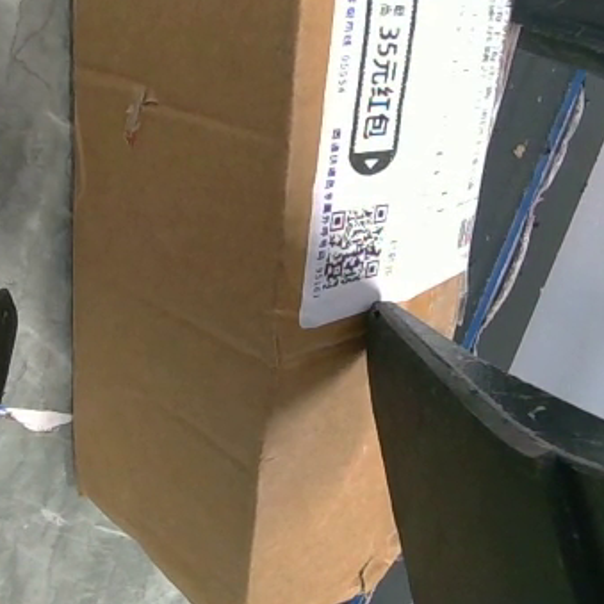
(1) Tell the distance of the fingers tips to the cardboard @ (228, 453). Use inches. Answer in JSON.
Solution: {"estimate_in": 1.2}
